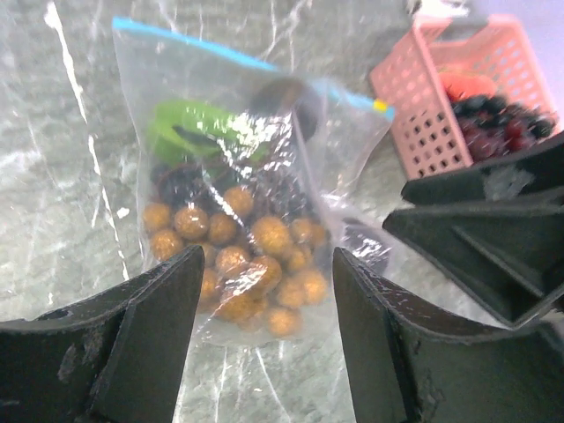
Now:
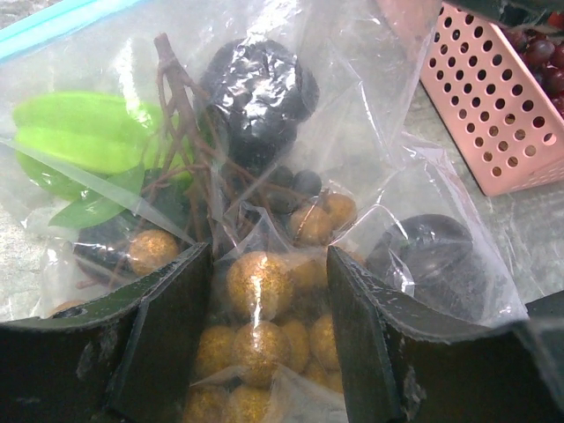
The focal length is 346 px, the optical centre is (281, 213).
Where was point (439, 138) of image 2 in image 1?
hidden
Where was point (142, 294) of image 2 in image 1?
on the gripper
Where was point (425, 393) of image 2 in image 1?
on the gripper
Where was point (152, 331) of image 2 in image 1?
on the gripper
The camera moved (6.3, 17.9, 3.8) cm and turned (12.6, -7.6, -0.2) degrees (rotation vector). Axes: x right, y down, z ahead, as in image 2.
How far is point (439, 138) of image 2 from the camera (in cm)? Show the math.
Match in image 1: hidden, so can't triangulate
Depth by eye ≈ 31.4 cm
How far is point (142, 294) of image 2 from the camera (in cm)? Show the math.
Match in image 1: it moves with the camera, so can't triangulate
Depth by eye ≈ 9.7 cm
